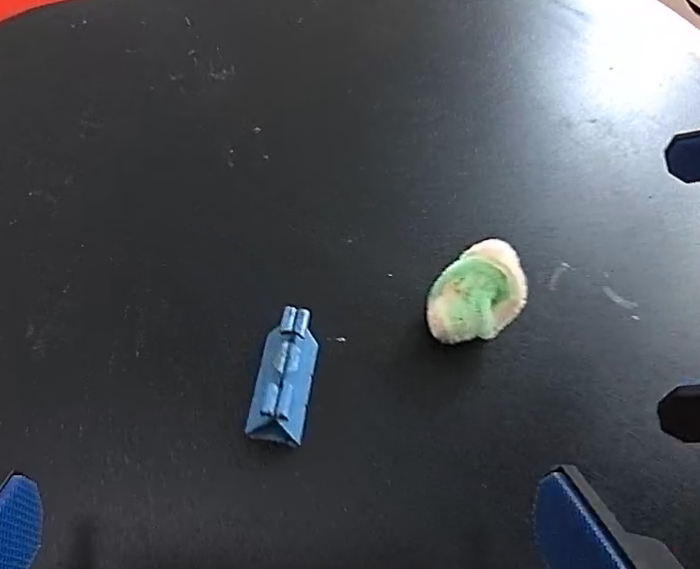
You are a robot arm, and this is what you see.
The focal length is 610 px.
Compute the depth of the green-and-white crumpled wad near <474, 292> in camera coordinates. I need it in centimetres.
18.0
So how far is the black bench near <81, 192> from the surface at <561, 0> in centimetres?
32.2
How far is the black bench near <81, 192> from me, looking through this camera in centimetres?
20.1
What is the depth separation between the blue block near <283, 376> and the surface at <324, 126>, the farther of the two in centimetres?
8.5
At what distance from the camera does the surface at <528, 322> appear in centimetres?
19.8
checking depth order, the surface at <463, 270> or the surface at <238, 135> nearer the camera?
surface at <463, 270>
